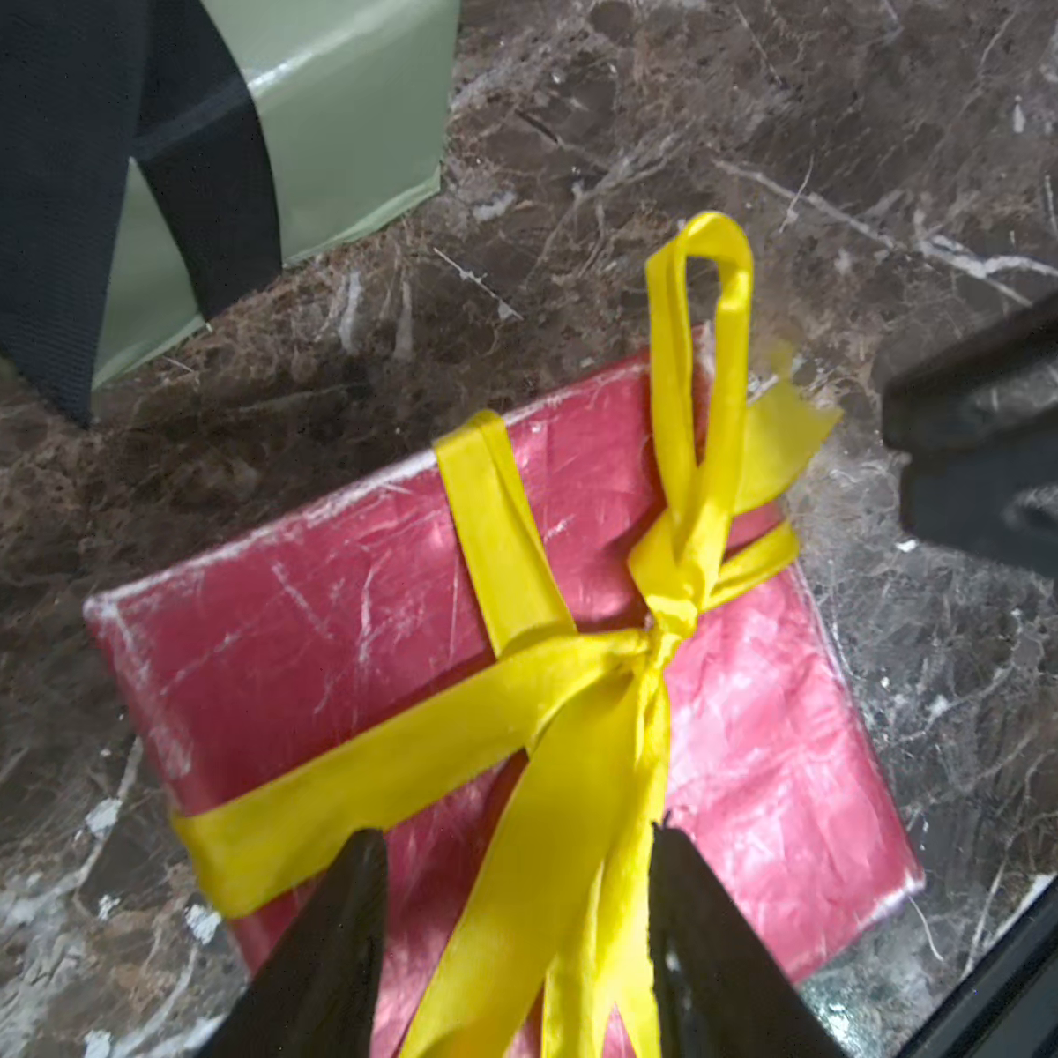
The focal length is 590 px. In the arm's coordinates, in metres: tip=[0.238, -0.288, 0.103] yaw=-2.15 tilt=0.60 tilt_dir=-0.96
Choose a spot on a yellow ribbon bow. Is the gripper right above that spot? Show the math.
Yellow ribbon bow: pixel (567, 699)
Going straight down, the gripper lands at: (498, 830)
Error right in the image ~ 0.012 m
Error up in the image ~ 0.021 m
Image right, in the arm's axes = (cos(yaw), sin(yaw)) = (cos(-2.15), sin(-2.15)) = (-0.547, -0.837)
Image up, in the arm's axes = (-sin(yaw), cos(yaw)) = (0.837, -0.547)
Move = error right * image right + error up * image up = 0.012 * (-0.547, -0.837) + 0.021 * (0.837, -0.547) = (0.011, -0.022) m
Goal = tip + move = (0.238, -0.288) + (0.011, -0.022) = (0.249, -0.310) m
Distance to move = sqrt(0.011**2 + (-0.022)**2) = 0.025 m
Lined up (within 0.02 m)? 0.025 >= 0.02, so no
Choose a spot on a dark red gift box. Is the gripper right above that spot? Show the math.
Dark red gift box: pixel (315, 626)
Going straight down, the gripper lands at: (498, 830)
Error right in the image ~ -0.034 m
Error up in the image ~ 0.035 m
Image right, in the arm's axes = (cos(yaw), sin(yaw)) = (cos(-2.15), sin(-2.15)) = (-0.547, -0.837)
Image up, in the arm's axes = (-sin(yaw), cos(yaw)) = (0.837, -0.547)
Move = error right * image right + error up * image up = -0.034 * (-0.547, -0.837) + 0.035 * (0.837, -0.547) = (0.048, 0.009) m
Goal = tip + move = (0.238, -0.288) + (0.048, 0.009) = (0.286, -0.279) m
Distance to move = sqrt(0.048**2 + 0.009**2) = 0.049 m
Lined up (within 0.02 m)? 0.049 >= 0.02, so no
